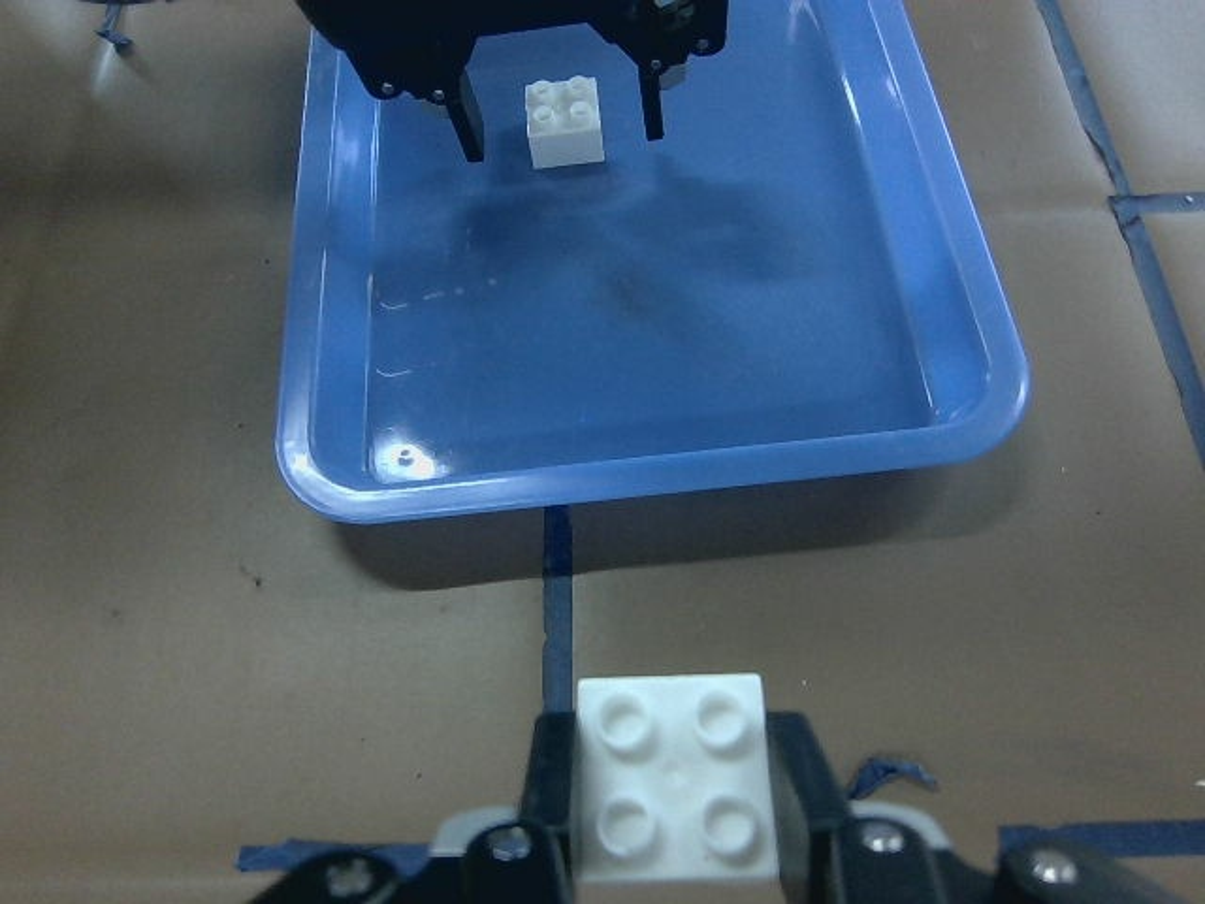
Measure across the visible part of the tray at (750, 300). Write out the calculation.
Physical size ≈ 26.3 cm
Edges: (291, 283), (978, 225)
Apparent size = √((978 − 291)² + (283 − 225)²) = 689 px
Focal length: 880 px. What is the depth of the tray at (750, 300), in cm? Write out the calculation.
Distance = focal length × physical size ÷ apparent size = 880 × 26.3 ÷ 689 = 33.6 cm
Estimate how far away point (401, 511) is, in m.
0.291
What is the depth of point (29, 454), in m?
0.348
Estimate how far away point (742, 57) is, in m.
0.416
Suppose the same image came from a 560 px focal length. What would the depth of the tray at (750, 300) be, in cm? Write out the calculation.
Distance = focal length × physical size ÷ apparent size = 560 × 26.3 ÷ 689 = 21.4 cm
